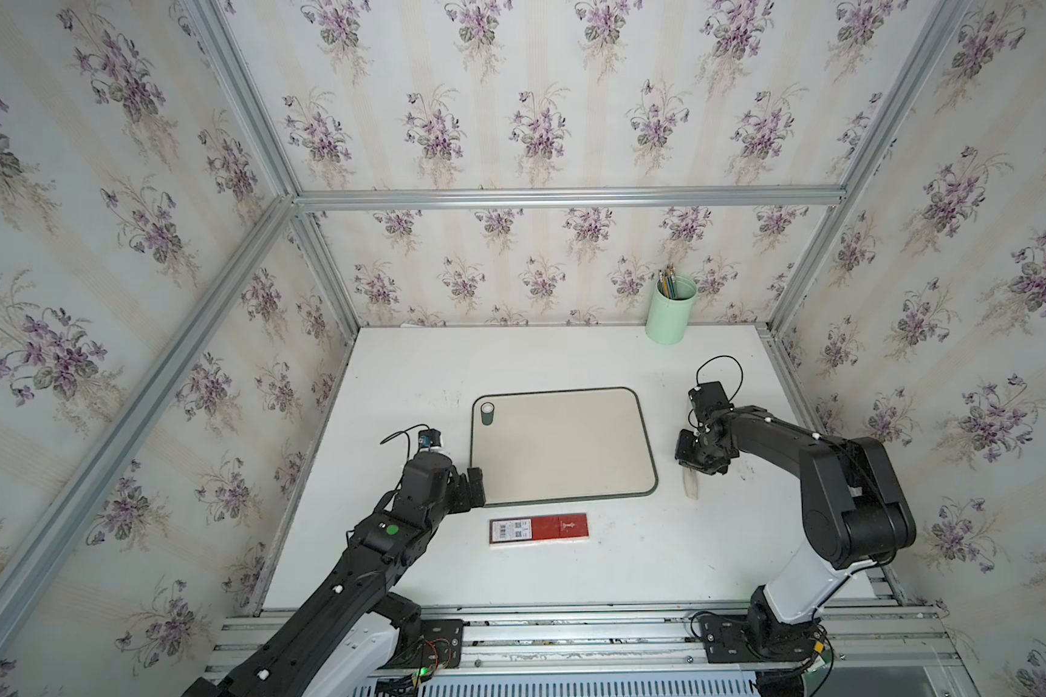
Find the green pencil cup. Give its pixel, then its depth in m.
(667, 321), 1.144 m
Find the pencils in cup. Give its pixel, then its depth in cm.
(666, 283), 110.9 cm
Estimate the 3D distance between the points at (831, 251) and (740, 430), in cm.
65.5
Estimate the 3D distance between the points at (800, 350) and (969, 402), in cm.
45.9
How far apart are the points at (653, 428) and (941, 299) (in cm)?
57.7
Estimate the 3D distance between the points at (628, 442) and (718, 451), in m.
0.245
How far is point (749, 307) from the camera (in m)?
1.249
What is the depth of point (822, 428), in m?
1.083
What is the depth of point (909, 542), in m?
0.484
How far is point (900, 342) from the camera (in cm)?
87.7
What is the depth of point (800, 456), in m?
0.514
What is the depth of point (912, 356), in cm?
85.4
